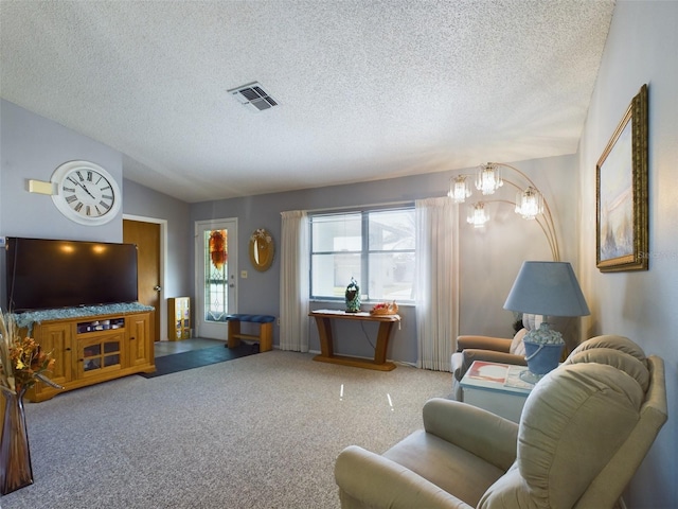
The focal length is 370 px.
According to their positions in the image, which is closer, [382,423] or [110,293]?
[382,423]

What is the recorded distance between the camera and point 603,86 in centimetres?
226

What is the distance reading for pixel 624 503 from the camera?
1763 millimetres

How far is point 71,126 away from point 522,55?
176 inches

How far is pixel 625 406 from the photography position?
835 mm

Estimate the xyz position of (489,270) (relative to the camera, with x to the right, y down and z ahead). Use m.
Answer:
(1.71, 0.19, 4.16)

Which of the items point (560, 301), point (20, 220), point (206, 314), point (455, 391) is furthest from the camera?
point (206, 314)

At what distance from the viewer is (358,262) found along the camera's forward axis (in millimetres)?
5051

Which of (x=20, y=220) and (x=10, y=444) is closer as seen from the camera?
(x=10, y=444)

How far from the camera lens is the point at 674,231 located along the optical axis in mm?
1140

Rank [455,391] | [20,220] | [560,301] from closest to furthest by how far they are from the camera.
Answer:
1. [560,301]
2. [455,391]
3. [20,220]

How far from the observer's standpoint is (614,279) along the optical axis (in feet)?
6.61

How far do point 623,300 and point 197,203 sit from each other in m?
6.28

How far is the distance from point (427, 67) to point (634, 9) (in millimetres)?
1219

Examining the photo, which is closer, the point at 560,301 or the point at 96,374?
the point at 560,301

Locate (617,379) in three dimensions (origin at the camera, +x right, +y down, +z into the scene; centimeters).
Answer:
(66, 29, 87)

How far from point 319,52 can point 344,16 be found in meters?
0.38

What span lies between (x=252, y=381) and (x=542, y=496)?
3.54 metres

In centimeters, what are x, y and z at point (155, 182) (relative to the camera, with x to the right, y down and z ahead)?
(-284, -110, 566)

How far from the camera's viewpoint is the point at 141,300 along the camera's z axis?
591cm

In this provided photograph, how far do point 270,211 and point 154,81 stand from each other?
2.81m

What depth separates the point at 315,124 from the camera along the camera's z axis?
3.56 meters

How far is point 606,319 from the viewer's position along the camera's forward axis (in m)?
2.25
